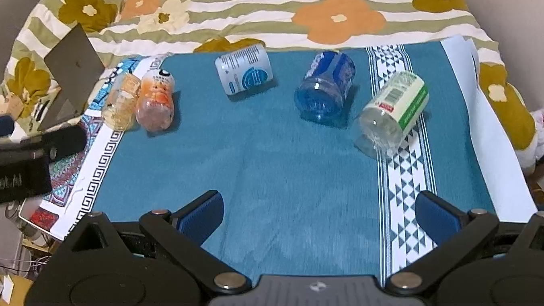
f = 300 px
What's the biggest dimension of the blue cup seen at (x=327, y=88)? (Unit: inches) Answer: 4.0in
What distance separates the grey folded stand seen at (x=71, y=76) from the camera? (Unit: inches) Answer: 27.1in
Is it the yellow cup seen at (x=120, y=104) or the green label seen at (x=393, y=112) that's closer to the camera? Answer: the green label
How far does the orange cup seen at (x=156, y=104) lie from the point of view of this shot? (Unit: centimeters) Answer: 38.5cm
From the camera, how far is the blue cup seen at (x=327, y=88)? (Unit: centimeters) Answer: 37.6cm
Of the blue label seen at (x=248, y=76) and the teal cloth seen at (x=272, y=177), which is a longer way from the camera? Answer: the blue label
